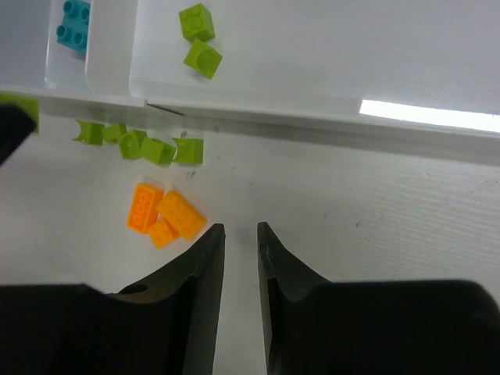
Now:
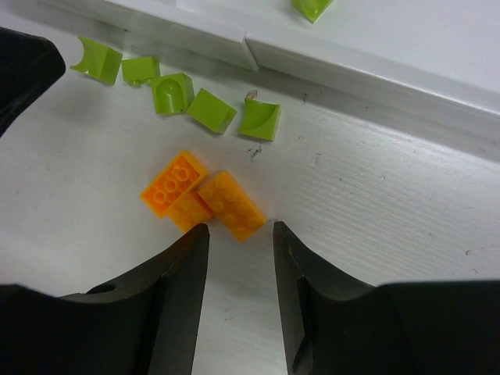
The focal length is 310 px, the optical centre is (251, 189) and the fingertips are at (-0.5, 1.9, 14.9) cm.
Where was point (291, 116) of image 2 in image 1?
[210, 144]
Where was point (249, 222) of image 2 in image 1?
[192, 225]
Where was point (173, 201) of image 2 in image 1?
[144, 220]
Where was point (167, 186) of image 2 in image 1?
[138, 209]
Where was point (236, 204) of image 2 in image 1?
[184, 214]
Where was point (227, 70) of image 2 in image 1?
[167, 121]
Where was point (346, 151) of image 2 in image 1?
[251, 161]
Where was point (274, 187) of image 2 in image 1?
[208, 197]
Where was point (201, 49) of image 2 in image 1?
[147, 112]
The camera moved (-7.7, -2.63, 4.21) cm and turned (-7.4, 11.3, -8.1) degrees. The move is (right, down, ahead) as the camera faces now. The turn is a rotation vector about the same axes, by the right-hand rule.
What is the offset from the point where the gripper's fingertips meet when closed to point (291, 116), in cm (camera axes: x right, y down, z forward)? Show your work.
Same point in image 1: (210, 144)
Lens distortion: small
Without the rotation = (210, 144) rotated by (7.4, -11.3, 8.1) degrees = (154, 89)
Disparity in x = 154 - 291 = -137 px
Pixels from centre = 154 - 251 = -97 px
Depth = (focal length × move right - pixels from centre × move ahead) / disparity = (310 × (-7.7) - (-97) × 4.21) / (-137) = (-2387 - (-408.37)) / (-137) = -1978.63 / (-137) = 14.4 cm
Right of the camera = (x - centre x) × depth / focal length = (291 - 251) × 14.4 / 310 = 1.9 cm
Down from the camera = (y - centre y) × depth / focal length = (116 - 189) × 14.4 / 310 = -3.4 cm
Offset = (right, down, depth) - fingertips = (1.9, -3.4, 14.4) - (-0.5, 1.9, 14.9) = (2.4, -5.3, -0.5) cm
If I closed now, would that point be between the fingertips? no
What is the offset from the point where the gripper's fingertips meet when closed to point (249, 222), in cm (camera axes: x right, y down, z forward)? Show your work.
Same point in image 1: (192, 225)
Lens distortion: small
Without the rotation = (192, 225) rotated by (7.4, -11.3, 8.1) degrees = (124, 172)
Disparity in x = 124 - 249 = -125 px
Pixels from centre = 124 - 251 = -127 px
Depth = (focal length × move right - pixels from centre × move ahead) / disparity = (310 × (-7.7) - (-127) × 4.21) / (-125) = (-2387 - (-534.67)) / (-125) = -1852.33 / (-125) = 14.8 cm
Right of the camera = (x - centre x) × depth / focal length = (249 - 251) × 14.8 / 310 = -0.1 cm
Down from the camera = (y - centre y) × depth / focal length = (222 - 189) × 14.8 / 310 = 1.6 cm
Offset = (right, down, depth) - fingertips = (-0.1, 1.6, 14.8) - (-0.5, 1.9, 14.9) = (0.4, -0.3, -0.1) cm
If I closed now, would that point be between the fingertips? yes
